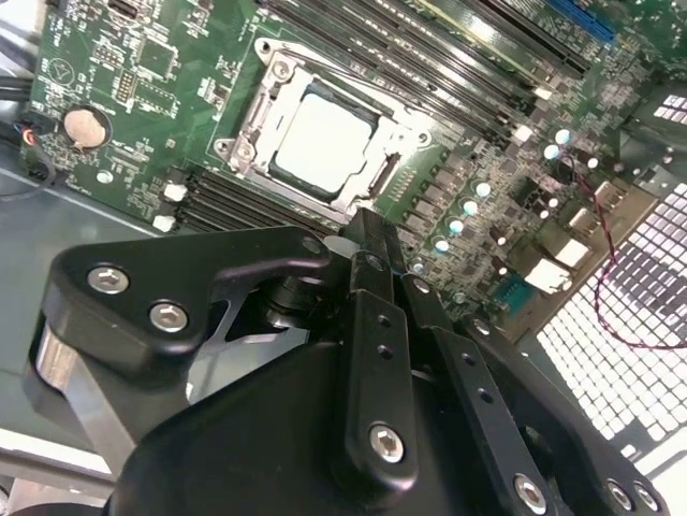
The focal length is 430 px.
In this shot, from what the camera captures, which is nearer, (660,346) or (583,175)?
(660,346)

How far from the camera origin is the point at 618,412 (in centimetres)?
19.5

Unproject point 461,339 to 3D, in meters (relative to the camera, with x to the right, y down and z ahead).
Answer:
(0.028, 0.020, 0.100)

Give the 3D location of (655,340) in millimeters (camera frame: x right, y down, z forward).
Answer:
(144, 39, 193)

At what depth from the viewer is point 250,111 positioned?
0.222m

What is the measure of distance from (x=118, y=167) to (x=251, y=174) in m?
0.075

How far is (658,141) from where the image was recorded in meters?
0.221

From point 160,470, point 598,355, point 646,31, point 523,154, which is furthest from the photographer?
point 523,154

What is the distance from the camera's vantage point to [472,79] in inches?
8.67

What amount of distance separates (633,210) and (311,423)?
0.237 metres

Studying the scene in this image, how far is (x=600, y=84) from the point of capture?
0.226 m

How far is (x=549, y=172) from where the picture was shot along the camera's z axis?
9.80 inches

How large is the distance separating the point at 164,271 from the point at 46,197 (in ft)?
0.666

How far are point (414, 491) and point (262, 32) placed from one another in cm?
21.1

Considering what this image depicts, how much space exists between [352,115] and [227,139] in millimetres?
70

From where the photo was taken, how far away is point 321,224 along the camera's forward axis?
259 millimetres

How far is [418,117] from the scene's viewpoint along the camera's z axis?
0.230 meters

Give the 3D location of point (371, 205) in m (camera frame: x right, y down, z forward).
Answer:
(0.018, -0.030, 0.256)

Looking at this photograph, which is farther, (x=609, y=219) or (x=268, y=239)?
(x=609, y=219)

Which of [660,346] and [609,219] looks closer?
[660,346]

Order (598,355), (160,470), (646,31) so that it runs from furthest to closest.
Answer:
(598,355)
(646,31)
(160,470)

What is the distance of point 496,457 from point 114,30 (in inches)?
9.46

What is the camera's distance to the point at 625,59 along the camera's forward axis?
0.221 m
